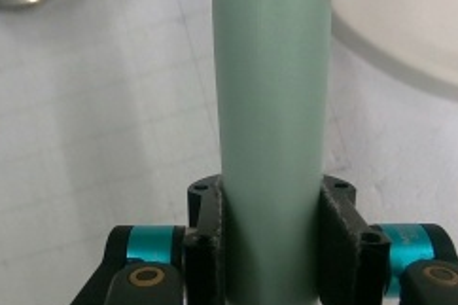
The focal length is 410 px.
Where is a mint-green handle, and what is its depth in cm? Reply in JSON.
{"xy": [271, 0], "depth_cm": 7.8}
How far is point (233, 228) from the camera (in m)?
0.094
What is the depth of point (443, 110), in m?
0.162
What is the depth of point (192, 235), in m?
0.080
